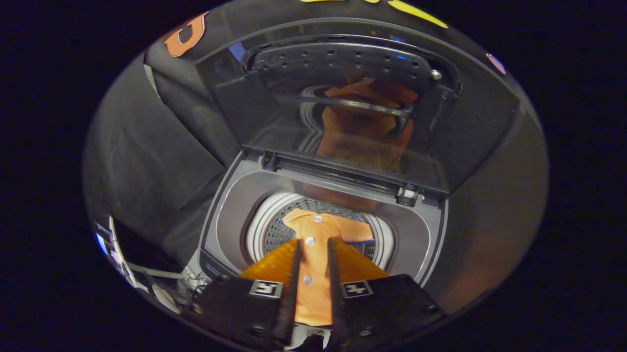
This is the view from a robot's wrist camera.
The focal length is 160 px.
Distance of the machine at 230,215 from the lens in cm? Return JSON.
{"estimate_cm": 23.6}
Tell me how far into the scene the point at 190,178 sits, measured from the camera. Give it in cm. Return JSON.
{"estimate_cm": 76.2}
Could you check if the point at 236,173 is closer to the camera than 20 cm? Return JSON.
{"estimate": false}
Estimate the camera's range to the point at 383,193. Give it in cm. Return JSON.
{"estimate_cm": 20.8}
